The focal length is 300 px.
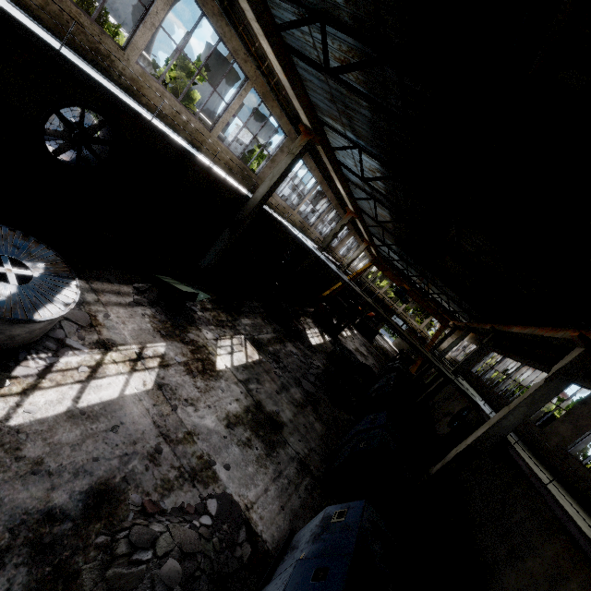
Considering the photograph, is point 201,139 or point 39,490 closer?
point 39,490

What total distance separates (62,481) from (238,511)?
3018 mm

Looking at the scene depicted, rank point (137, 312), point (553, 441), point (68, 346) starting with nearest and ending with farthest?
1. point (68, 346)
2. point (137, 312)
3. point (553, 441)

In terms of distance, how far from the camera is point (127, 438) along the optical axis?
17.0ft

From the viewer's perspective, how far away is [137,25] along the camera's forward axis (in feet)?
28.2

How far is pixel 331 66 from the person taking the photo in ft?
34.9

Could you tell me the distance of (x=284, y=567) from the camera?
4887mm

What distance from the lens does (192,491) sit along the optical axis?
5.24 m

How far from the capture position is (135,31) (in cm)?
866

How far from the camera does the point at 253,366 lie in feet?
33.8

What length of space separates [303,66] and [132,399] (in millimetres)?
13708

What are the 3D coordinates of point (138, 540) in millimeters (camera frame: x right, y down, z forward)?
(-2065, 3234, 3898)

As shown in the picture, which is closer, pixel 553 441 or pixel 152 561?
pixel 152 561

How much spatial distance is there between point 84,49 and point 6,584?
1136cm

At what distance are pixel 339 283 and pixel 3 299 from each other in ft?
89.3

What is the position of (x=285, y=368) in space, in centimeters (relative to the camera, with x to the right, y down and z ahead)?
(-39, 297, 1196)

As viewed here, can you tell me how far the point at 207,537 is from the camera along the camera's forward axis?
175 inches

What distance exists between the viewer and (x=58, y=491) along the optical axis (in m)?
3.95

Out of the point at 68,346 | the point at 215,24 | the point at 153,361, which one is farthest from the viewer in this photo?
the point at 215,24

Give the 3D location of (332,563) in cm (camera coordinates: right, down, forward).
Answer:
(51, 369, 406)

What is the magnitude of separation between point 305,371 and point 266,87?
12569mm

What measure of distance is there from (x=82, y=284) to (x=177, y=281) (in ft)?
11.3

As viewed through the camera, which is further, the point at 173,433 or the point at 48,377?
the point at 173,433
